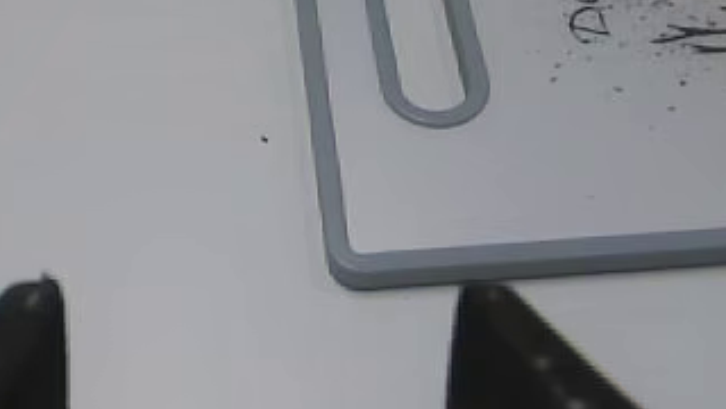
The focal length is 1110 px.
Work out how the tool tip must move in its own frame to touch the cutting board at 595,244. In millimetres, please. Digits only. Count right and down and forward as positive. [116, 112, 229]
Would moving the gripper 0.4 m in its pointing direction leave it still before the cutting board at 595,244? No
